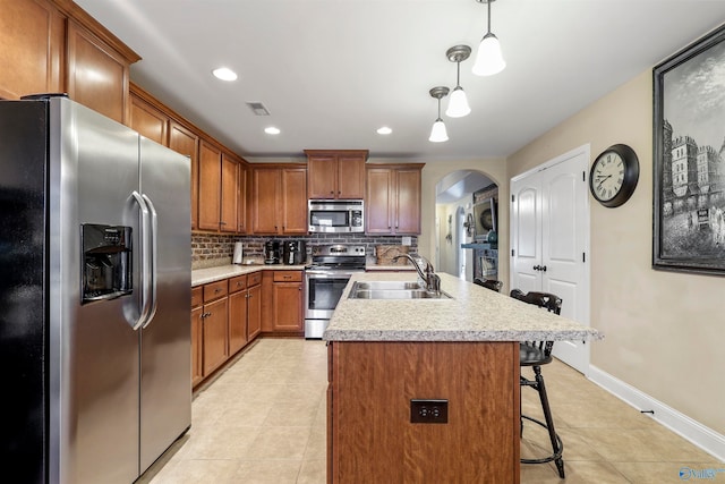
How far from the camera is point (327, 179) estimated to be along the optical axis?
423cm

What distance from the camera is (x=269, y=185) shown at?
4391mm

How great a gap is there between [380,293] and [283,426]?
106 centimetres

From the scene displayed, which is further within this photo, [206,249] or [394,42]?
[206,249]

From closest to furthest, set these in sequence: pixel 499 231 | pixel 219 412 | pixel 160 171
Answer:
1. pixel 160 171
2. pixel 219 412
3. pixel 499 231

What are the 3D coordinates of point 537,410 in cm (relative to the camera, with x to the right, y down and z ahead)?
(122, 118, 227)

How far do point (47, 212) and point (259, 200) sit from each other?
3.29 meters

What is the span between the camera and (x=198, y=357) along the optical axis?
8.30ft

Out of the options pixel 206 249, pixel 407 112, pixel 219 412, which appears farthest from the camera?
pixel 206 249

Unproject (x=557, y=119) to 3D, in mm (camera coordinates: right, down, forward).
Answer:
(1934, -1211, 3209)

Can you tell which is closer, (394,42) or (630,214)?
(394,42)

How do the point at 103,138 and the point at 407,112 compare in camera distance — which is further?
the point at 407,112

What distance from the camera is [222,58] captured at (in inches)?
84.3

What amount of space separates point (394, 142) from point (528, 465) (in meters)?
3.27

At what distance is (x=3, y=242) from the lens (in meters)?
1.16

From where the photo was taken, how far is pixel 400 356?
107cm

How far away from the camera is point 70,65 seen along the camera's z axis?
1589 millimetres

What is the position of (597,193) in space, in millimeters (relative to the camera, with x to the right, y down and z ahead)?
(2000, -414, 2758)

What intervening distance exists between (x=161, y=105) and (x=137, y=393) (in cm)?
207

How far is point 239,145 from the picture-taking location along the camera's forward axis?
13.4 ft

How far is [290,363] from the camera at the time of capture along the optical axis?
318cm

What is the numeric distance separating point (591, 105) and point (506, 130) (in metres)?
0.81

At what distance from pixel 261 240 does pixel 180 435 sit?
9.87ft
